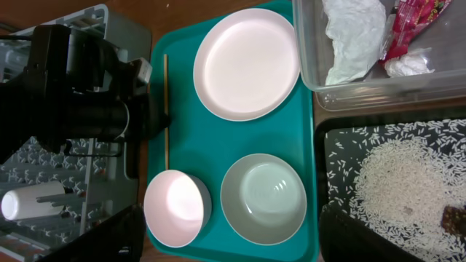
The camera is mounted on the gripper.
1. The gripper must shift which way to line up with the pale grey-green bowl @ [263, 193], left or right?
Right
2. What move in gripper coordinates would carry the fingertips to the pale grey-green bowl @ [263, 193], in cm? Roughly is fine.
Right by 5 cm; down by 17 cm; forward by 22 cm
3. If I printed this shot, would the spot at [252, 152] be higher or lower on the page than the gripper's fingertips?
Higher
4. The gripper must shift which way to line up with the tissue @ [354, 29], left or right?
Right
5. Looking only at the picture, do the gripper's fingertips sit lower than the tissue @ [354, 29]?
Yes
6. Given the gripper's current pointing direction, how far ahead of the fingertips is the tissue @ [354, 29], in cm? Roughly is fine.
About 26 cm
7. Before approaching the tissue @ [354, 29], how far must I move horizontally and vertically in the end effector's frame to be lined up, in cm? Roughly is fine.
Right by 16 cm; up by 6 cm
